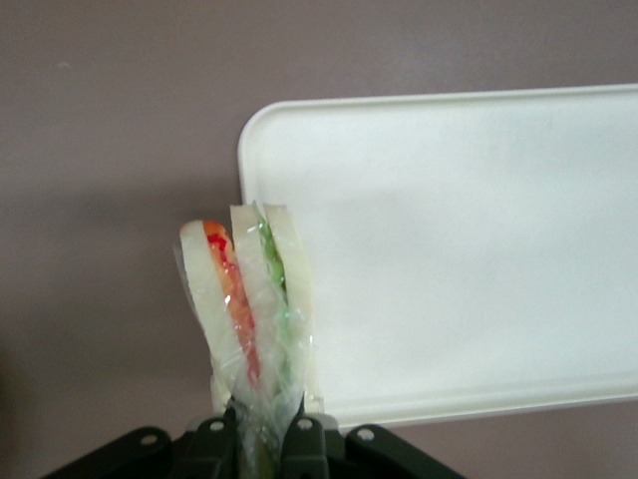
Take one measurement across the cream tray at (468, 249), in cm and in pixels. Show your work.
Real size ≈ 27.0 cm
Edges: (436, 95), (452, 416)
Size in the image = √((452 − 436)² + (416 − 95)²) = 321 px
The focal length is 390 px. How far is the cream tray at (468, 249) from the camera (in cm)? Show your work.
Depth = focal length × real size ÷ size in the image = 390 × 27.0 ÷ 321 = 32.8 cm
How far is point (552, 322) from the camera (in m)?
0.330
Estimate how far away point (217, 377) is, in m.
0.135
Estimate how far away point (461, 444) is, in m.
0.354
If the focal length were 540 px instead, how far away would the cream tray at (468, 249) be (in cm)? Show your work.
Depth = focal length × real size ÷ size in the image = 540 × 27.0 ÷ 321 = 45.4 cm
